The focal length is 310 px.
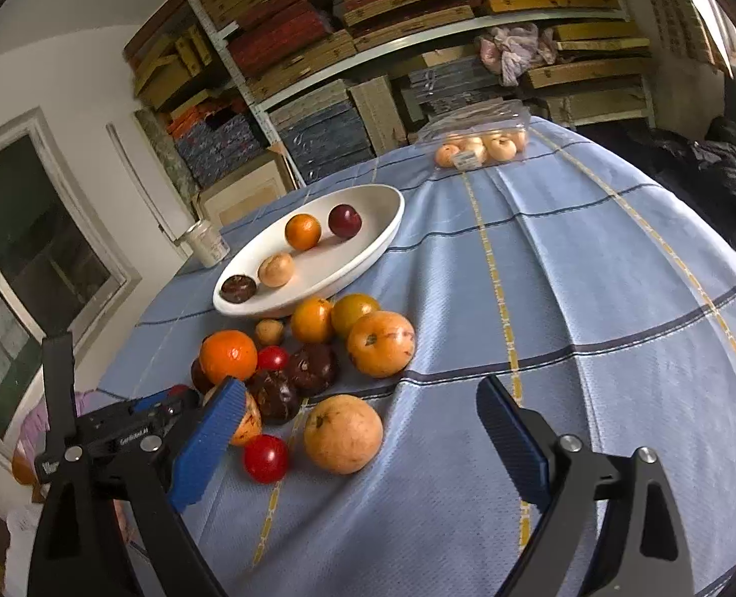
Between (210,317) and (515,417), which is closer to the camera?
(515,417)

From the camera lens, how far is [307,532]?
134 mm

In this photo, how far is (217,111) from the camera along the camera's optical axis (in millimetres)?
1372

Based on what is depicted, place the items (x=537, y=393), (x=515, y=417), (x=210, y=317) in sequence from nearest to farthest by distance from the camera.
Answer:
(x=515, y=417) < (x=537, y=393) < (x=210, y=317)

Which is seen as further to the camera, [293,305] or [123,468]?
[293,305]

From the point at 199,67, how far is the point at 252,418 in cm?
175.3

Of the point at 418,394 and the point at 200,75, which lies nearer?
the point at 418,394

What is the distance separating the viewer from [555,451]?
64mm

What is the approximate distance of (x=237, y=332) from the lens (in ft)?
0.714

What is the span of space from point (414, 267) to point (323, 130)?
4.115 ft

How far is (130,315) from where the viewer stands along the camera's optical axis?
1109 mm

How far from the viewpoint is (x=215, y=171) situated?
149.1 cm

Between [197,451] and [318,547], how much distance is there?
108 millimetres

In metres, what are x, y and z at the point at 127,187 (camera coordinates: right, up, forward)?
(-1.224, 0.568, 1.148)

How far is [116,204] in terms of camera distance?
1098 mm

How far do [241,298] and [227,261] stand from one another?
241 mm

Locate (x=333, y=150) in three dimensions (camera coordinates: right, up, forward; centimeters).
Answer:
(-15.7, 68.9, 132.2)

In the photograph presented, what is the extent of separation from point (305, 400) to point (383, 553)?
0.409 ft

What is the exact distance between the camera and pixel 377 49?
3.160 feet

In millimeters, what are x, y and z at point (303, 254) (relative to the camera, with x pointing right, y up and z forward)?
(-82, 56, 390)

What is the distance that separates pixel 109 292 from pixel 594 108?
2353 mm

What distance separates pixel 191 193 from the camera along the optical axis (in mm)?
1519

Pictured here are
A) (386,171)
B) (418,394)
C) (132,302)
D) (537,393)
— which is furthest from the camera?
(132,302)
